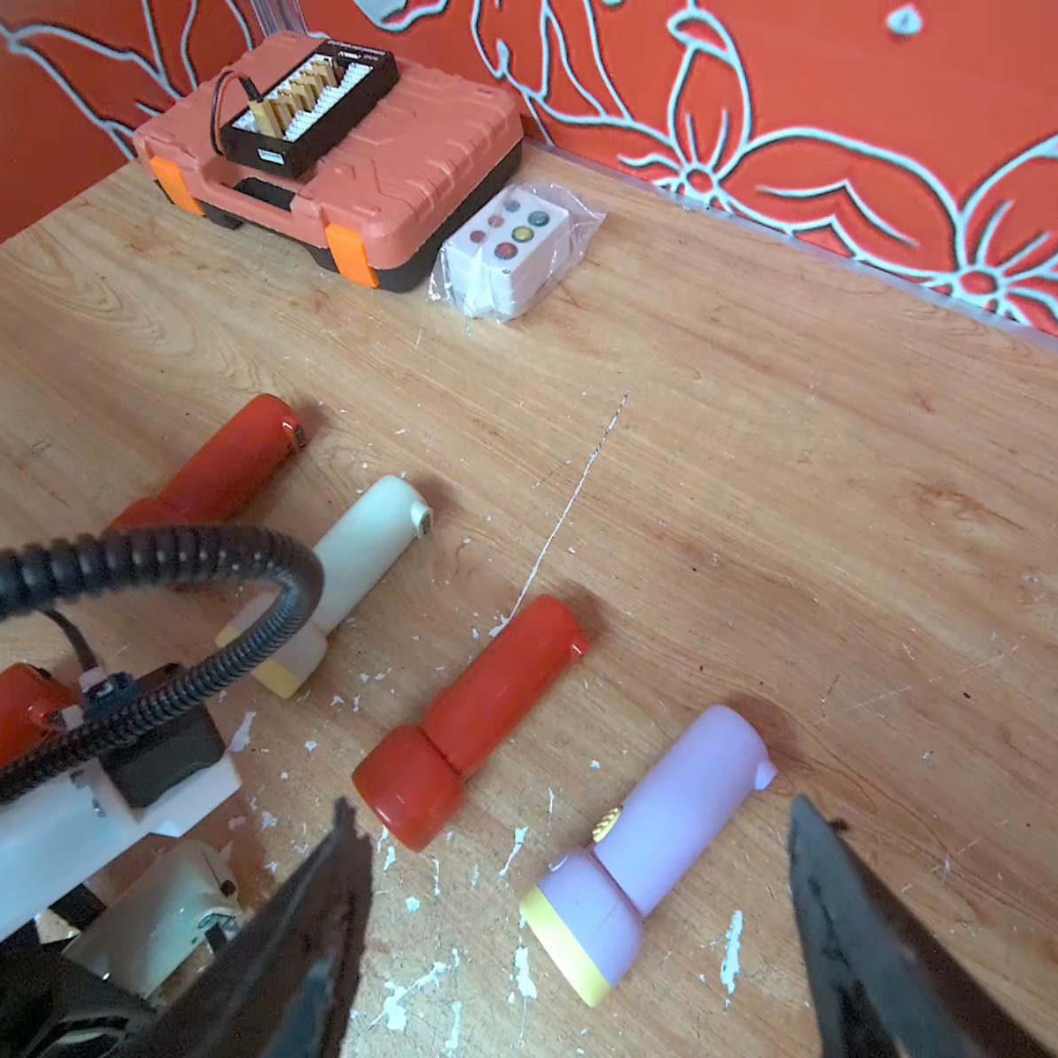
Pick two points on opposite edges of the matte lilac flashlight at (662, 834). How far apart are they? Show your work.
True span ~ 12.0 cm
Edges: (553, 960), (754, 730)
Span in the image = sqrt((754 - 553)**2 + (960 - 730)**2) = 305 px
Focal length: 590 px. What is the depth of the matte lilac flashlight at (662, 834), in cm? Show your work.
Distance from the camera = focal length * true span / span in the image = 590 * 12.0 / 305 = 23.2 cm
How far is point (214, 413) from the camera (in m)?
0.41
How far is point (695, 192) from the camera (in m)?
0.54
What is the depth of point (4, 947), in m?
0.18
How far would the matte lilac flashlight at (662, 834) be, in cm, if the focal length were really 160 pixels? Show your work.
Distance from the camera = focal length * true span / span in the image = 160 * 12.0 / 305 = 6.3 cm
